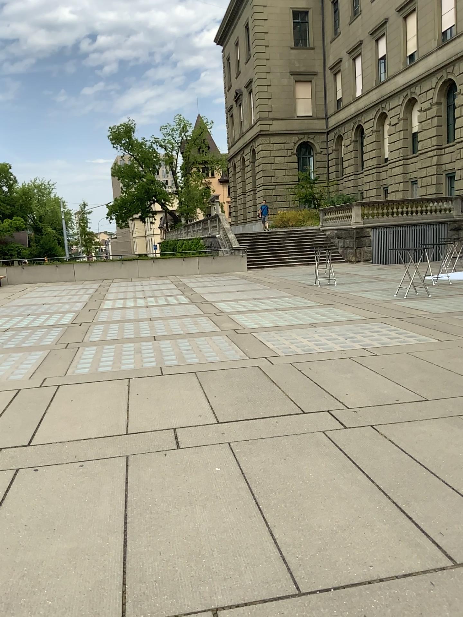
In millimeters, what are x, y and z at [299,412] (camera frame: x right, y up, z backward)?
(569, -903, -4391)

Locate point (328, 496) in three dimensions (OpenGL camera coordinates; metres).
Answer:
(0.55, -1.10, -2.97)

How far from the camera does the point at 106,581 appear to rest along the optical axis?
2.32m

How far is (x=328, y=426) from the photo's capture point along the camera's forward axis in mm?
4051

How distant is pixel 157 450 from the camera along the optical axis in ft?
12.2

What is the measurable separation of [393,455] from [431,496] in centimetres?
56

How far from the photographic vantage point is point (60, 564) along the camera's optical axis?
2453 mm

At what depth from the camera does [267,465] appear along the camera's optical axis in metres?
3.42

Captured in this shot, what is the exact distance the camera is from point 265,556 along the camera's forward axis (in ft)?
7.99

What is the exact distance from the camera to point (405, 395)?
4684 millimetres

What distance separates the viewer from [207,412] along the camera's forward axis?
14.7ft

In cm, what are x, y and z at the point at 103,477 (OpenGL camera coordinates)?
(-84, -111, -335)

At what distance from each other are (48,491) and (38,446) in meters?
0.77

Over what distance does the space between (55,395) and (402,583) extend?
370 cm

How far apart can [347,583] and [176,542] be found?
86 cm

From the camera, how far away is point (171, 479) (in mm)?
3271
